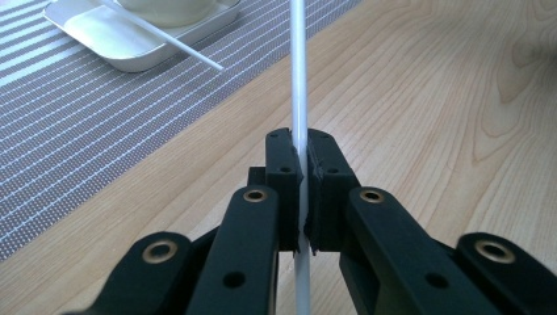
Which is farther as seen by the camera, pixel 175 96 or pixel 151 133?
pixel 175 96

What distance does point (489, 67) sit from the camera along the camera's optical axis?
0.788 ft

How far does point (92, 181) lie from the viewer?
17.4cm

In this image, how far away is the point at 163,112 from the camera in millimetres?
209

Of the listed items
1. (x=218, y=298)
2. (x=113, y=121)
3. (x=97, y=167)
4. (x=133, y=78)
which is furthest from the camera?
(x=133, y=78)

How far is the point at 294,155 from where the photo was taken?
9.4cm

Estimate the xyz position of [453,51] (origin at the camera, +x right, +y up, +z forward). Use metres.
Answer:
(0.160, 0.095, 0.255)

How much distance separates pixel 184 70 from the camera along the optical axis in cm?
23.9

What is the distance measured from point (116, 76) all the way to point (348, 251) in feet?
0.78

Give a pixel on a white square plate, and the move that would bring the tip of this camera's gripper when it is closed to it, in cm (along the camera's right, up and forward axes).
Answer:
[99, 33], offset (-18.2, 12.6, 15.9)

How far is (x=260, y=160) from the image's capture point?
0.18 meters

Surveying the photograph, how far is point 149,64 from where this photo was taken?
233 mm

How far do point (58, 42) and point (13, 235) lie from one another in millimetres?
199

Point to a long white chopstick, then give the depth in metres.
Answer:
[298,79], 0.102 metres

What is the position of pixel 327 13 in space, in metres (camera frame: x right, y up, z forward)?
(0.053, 0.150, 0.296)

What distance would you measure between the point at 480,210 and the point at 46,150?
27.4 cm

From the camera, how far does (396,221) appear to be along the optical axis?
6.6cm

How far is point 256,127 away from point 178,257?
147 millimetres

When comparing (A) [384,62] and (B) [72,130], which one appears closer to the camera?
(B) [72,130]
